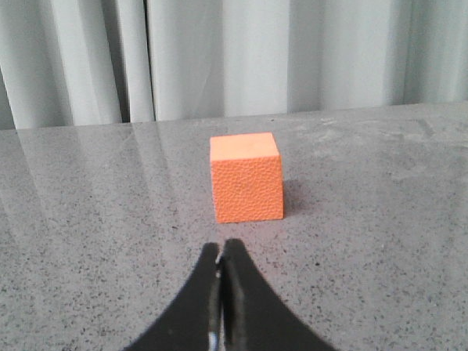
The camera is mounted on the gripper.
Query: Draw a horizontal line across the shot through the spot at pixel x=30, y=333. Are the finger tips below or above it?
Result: The finger tips appear above the spot at pixel x=30, y=333 in the shot.
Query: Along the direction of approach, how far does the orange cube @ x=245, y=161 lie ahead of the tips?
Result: 197mm along the approach axis.
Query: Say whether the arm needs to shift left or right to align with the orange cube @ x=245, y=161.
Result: Right, judging by the image.
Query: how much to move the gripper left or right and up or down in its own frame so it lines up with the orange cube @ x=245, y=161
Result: Shift 15mm right and 37mm down.
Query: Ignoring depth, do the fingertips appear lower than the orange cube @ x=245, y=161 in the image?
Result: Yes.
